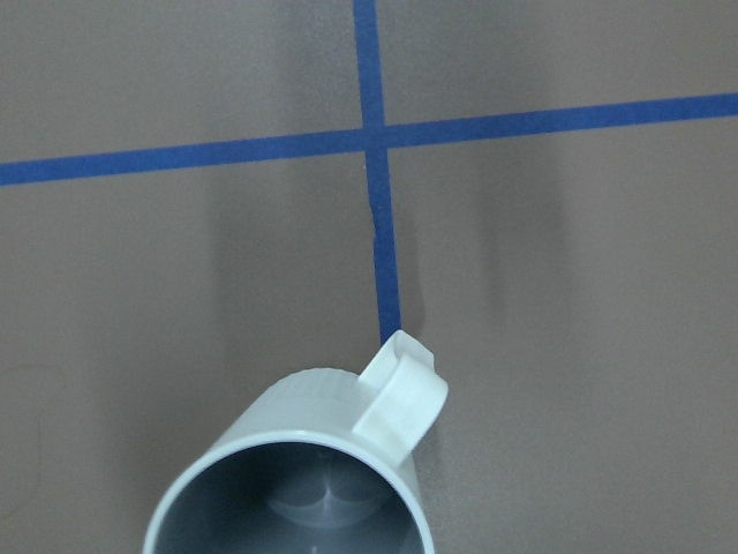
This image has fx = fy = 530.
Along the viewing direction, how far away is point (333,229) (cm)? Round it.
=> 24 centimeters
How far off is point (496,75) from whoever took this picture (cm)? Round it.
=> 24 centimeters
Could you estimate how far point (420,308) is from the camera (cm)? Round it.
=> 24 centimeters
